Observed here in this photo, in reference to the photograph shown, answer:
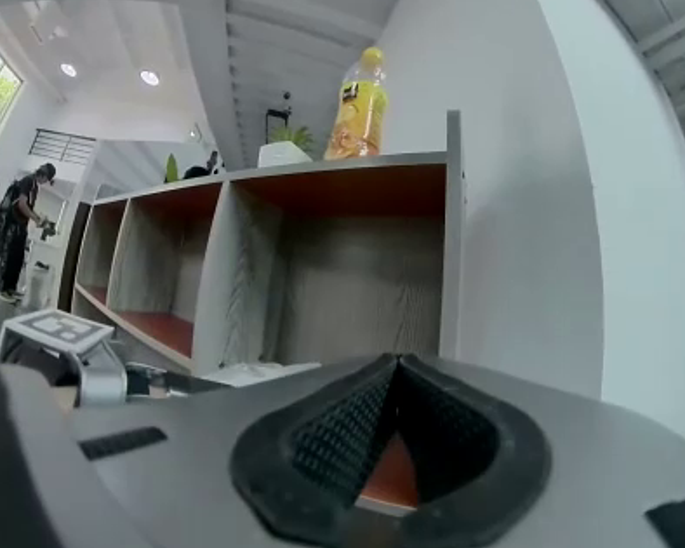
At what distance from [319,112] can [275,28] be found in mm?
980

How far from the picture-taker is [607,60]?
0.24 meters

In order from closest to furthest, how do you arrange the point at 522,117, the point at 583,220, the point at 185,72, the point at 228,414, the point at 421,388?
the point at 228,414
the point at 421,388
the point at 583,220
the point at 522,117
the point at 185,72

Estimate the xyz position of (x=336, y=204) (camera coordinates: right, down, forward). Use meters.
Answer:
(-0.009, -0.085, 0.320)

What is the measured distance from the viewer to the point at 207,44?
1501 millimetres

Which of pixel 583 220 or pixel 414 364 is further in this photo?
pixel 583 220

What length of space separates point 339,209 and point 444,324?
0.730ft

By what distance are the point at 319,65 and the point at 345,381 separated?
7.800ft

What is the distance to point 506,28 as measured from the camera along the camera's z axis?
252 mm

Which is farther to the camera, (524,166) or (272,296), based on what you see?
(272,296)

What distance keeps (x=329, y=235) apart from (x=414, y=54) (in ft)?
2.37

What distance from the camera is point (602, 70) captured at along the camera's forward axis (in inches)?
8.35

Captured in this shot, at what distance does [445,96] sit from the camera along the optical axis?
429 millimetres

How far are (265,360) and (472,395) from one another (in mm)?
340

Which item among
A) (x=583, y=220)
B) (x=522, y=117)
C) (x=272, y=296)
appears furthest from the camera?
(x=272, y=296)

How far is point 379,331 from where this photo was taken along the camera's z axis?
32.6 centimetres

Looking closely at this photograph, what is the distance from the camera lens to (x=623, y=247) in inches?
6.53

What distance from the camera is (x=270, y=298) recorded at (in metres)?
0.37

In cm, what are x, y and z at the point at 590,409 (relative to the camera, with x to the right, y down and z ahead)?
(7.0, 4.5, 5.4)

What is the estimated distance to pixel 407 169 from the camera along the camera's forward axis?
0.20 m

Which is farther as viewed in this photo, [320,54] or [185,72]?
[185,72]

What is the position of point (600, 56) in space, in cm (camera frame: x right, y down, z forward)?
(44.8, -38.5, 22.3)

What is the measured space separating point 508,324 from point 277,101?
9.233 feet
